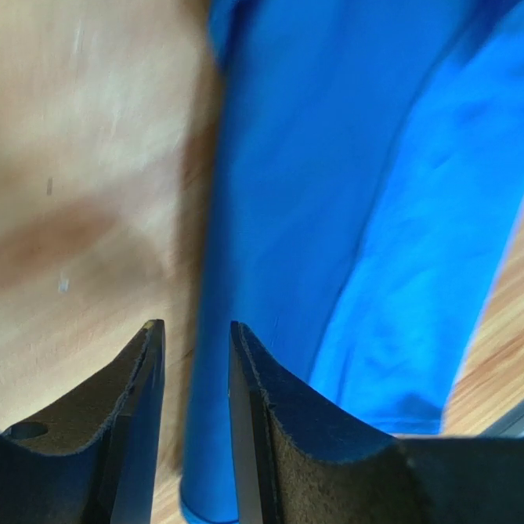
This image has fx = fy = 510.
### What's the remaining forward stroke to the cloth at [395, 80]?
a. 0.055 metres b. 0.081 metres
b. 0.081 metres

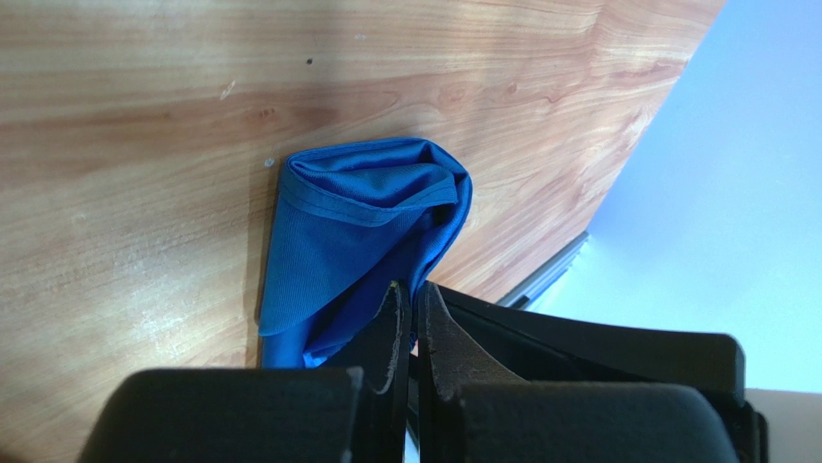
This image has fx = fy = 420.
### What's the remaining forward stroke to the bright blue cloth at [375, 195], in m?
0.017 metres

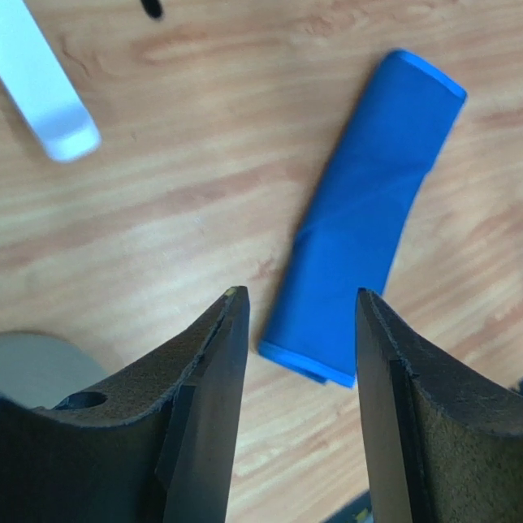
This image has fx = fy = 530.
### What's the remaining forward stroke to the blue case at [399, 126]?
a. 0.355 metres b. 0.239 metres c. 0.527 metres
b. 0.239 metres

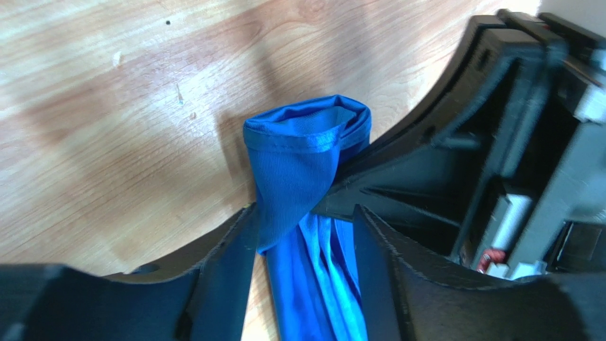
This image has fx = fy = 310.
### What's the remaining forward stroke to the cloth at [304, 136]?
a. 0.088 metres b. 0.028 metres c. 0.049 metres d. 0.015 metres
d. 0.015 metres

